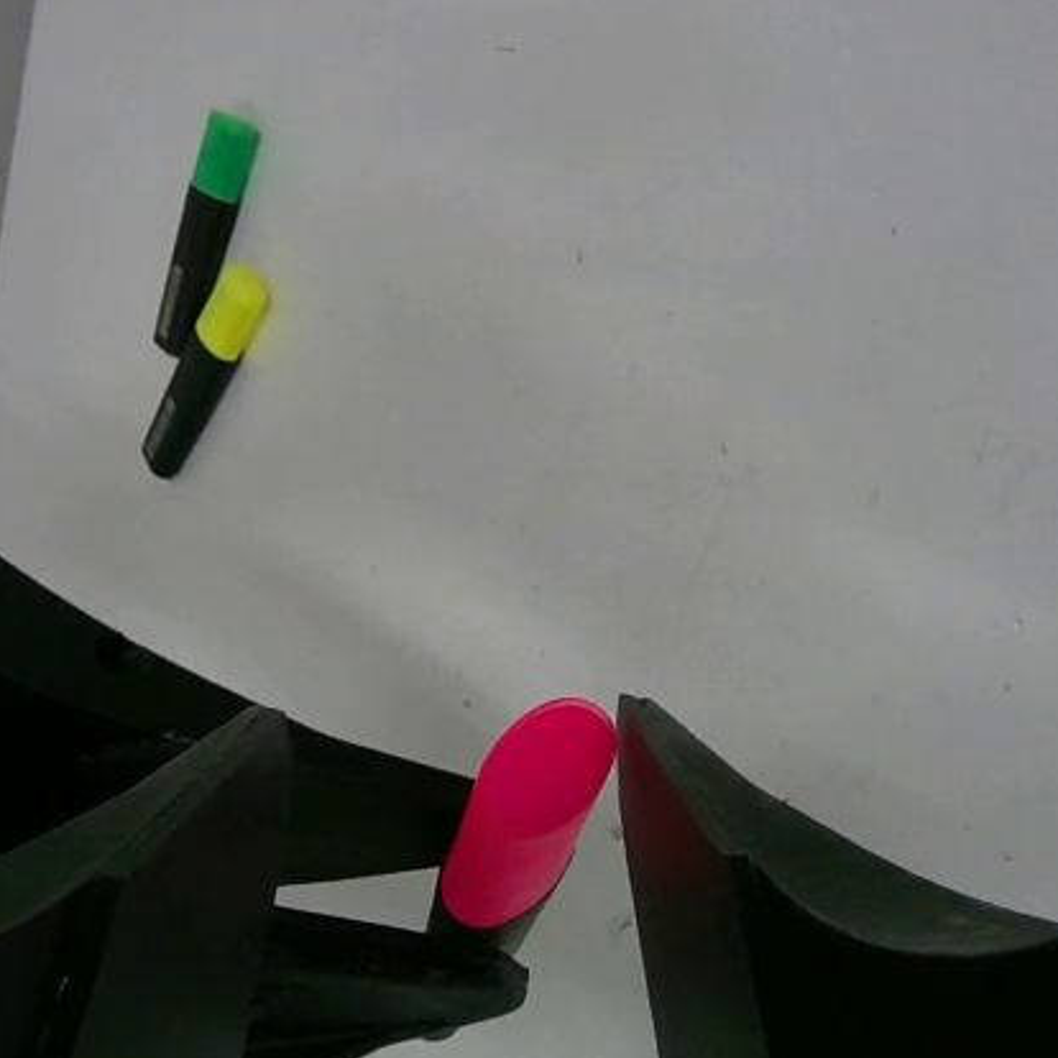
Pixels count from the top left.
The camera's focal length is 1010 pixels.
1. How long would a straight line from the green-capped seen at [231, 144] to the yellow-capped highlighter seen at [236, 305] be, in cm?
Around 6.8cm, point to point.
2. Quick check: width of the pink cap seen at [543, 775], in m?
Just about 0.016m.
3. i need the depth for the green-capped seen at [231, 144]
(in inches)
16.2in from the camera.
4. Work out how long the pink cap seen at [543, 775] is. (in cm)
Looks like 3.9cm.
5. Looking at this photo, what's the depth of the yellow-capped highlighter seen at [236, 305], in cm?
Maybe 40.7cm.
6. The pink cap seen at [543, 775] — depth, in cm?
About 14.2cm.
